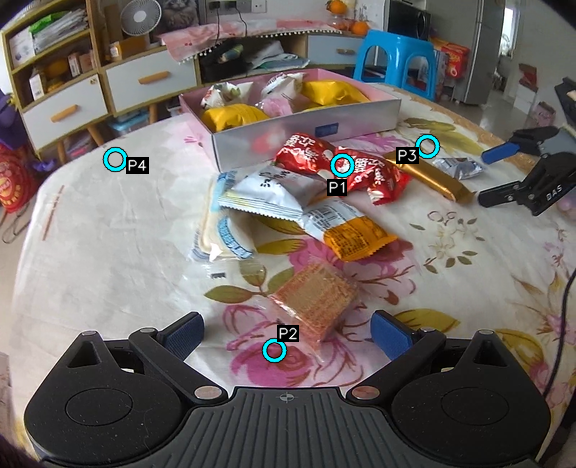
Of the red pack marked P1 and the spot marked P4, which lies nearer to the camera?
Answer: red pack marked P1
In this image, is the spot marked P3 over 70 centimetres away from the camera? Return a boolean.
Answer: false
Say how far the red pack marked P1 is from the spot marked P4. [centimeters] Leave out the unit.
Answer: 29.3
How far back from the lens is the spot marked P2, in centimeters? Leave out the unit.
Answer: 14.3
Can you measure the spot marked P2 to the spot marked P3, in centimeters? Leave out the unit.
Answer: 31.9
